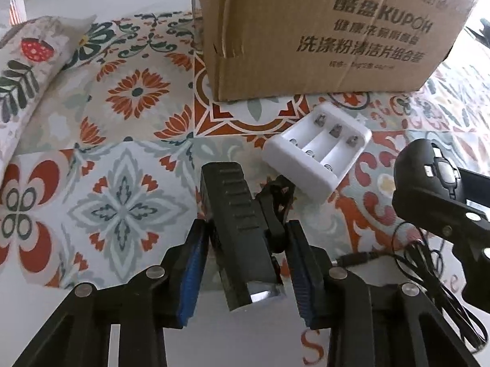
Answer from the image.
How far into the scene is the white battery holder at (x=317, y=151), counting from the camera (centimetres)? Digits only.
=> 14.4
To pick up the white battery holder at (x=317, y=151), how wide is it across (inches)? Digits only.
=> 1.7
